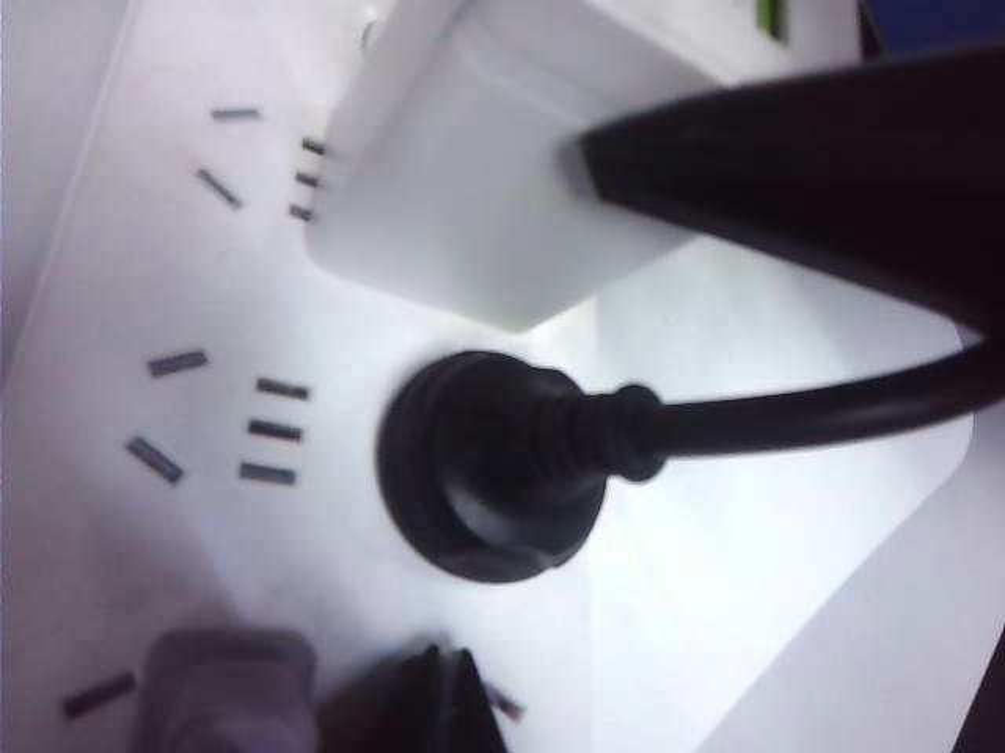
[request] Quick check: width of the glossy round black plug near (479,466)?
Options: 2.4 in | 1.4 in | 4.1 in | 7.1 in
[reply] 1.4 in
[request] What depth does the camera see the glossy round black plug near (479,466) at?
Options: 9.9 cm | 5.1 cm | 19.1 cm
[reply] 9.9 cm
